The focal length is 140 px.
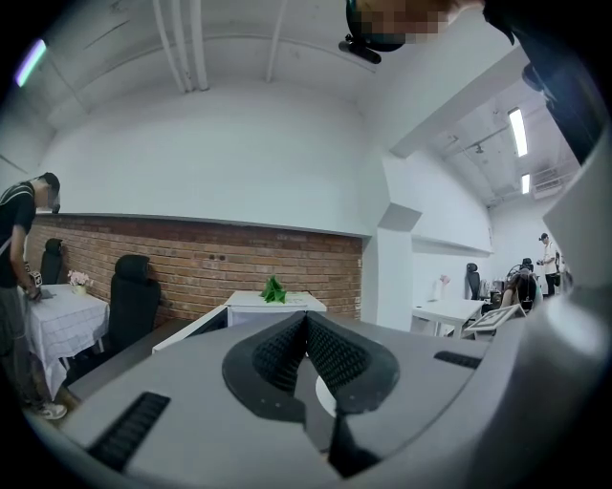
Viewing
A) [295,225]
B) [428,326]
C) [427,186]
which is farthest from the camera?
[427,186]

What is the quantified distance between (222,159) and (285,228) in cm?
65.2

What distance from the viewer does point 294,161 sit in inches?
38.18

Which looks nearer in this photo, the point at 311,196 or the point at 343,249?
the point at 311,196

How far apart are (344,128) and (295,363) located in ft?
5.678

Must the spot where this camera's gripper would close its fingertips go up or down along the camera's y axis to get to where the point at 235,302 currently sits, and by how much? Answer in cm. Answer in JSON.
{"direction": "down", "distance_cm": 19.5}

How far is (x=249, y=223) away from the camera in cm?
84.5

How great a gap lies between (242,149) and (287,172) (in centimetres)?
37.3

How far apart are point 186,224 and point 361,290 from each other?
1400 millimetres

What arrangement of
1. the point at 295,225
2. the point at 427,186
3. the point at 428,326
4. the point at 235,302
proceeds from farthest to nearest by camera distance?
1. the point at 427,186
2. the point at 428,326
3. the point at 295,225
4. the point at 235,302

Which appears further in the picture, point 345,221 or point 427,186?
point 427,186

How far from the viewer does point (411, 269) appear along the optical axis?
41.79 inches

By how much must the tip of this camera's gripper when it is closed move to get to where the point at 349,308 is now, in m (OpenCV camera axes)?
(0.339, 0.473, 0.946)

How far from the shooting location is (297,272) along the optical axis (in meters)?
0.991

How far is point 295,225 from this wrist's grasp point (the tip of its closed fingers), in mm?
806

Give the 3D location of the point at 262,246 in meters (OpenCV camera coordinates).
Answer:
(-0.291, 0.028, 0.948)

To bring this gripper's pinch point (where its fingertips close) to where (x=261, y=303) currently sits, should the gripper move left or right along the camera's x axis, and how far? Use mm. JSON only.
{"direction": "left", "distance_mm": 193}

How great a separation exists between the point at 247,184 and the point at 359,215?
825 mm

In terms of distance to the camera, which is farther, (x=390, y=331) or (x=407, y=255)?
(x=407, y=255)

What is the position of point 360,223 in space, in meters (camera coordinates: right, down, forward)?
(0.411, -0.142, 1.045)

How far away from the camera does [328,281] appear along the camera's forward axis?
1046 mm

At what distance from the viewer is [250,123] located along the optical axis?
925 mm

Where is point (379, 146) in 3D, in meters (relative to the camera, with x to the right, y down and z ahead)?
(0.620, -0.813, 1.005)

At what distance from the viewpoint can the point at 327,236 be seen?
1103 millimetres

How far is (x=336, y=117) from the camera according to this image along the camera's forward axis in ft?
3.982

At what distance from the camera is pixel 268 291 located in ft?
2.071

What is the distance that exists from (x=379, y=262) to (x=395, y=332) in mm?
1033
